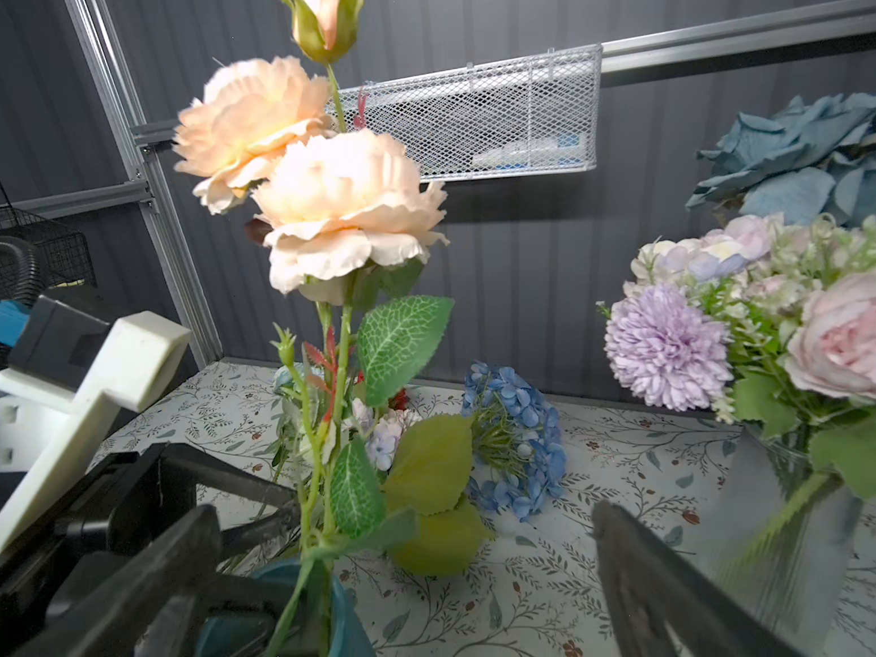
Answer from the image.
Prompt: Putting the vase near (782, 575) into the spot the large green leaf near (401, 329) currently occupies means moving it which way in the image, right or left?
Response: left

Prompt: If the blue hydrangea near (503, 493) tows the vase near (782, 575) behind it, which way is the pair heading in the image, right or left?
Response: left

Prompt: If you cropped rows off the top of the photo one at a time, which of the blue hydrangea near (503, 493) or the large green leaf near (401, 329) would disappear first?
Response: the large green leaf

Prompt: Would the camera flash's light be stronger by the time it reached the blue hydrangea near (503, 493) than at the vase near (782, 575)?
Response: no

